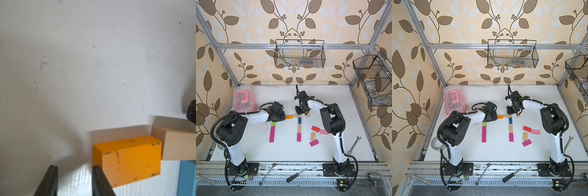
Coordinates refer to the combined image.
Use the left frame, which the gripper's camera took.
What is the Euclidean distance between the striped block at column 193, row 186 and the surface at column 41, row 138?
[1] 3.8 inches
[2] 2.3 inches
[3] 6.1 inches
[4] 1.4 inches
3
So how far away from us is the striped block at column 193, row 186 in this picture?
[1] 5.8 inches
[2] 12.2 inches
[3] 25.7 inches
1
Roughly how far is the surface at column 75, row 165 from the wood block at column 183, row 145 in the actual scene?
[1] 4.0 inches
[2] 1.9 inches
1
